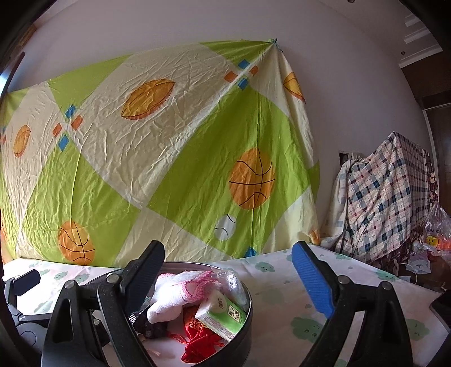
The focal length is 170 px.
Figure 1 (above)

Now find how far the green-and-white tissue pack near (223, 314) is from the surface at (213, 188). 332 millimeters
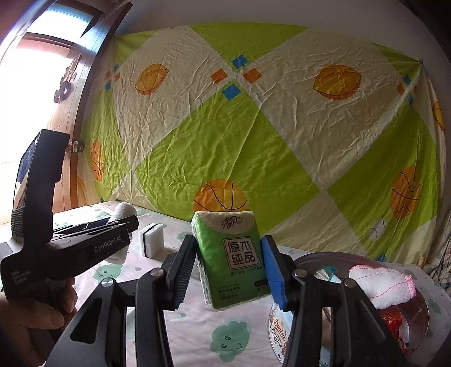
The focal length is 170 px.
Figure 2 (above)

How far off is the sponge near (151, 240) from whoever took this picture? 296 millimeters
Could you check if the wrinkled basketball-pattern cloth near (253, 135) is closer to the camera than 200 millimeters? no
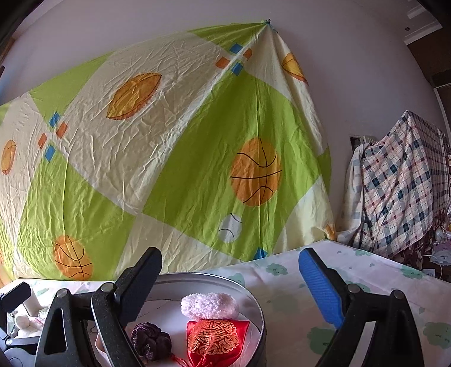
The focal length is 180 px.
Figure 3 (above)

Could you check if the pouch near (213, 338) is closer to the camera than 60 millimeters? no
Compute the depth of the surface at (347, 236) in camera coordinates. 430 millimeters
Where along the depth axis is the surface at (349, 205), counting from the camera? 455 millimeters
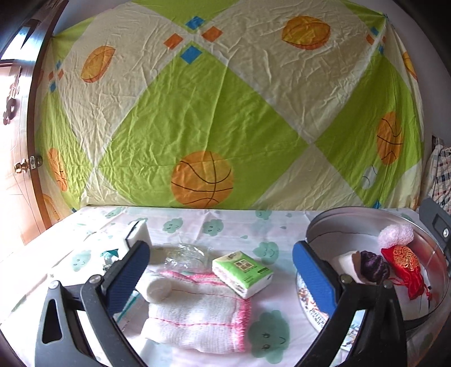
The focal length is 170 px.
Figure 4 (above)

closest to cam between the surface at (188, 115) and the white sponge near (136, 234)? the white sponge near (136, 234)
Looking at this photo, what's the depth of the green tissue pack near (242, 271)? 197 millimeters
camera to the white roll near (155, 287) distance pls 153 millimeters
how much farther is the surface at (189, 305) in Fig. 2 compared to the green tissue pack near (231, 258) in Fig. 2 103 millimeters
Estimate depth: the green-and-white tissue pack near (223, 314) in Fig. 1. 160 millimeters
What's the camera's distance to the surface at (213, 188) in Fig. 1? 454 millimeters
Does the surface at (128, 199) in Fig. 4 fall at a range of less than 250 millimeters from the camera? no
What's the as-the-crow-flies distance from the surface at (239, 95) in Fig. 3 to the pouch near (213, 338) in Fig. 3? 497 millimeters
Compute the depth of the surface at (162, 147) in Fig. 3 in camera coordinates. 390 millimeters
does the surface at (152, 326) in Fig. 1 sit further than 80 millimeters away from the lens yes
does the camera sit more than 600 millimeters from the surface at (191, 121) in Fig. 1 no
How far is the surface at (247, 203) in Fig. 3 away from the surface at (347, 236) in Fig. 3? 317 millimeters
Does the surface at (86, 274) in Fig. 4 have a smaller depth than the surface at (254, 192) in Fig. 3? yes
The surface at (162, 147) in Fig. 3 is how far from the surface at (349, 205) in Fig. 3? 540 millimeters
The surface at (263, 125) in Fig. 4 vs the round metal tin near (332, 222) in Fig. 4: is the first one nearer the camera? no
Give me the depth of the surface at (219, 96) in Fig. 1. 428 millimeters
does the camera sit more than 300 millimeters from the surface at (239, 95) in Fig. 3 yes
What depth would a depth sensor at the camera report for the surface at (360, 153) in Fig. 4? 338 millimeters
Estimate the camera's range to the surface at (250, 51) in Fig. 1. 449 millimeters
